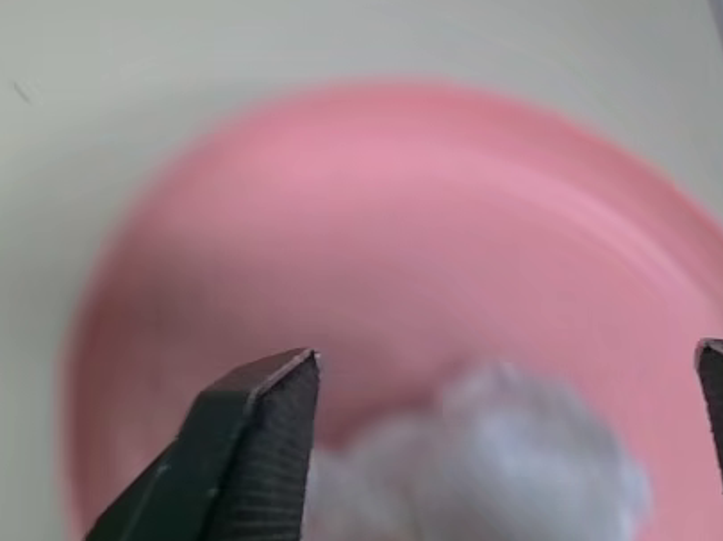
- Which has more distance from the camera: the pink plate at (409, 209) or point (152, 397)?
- The pink plate at (409, 209).
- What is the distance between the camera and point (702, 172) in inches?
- 11.2 inches.
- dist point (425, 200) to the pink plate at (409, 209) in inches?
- 0.3 inches.
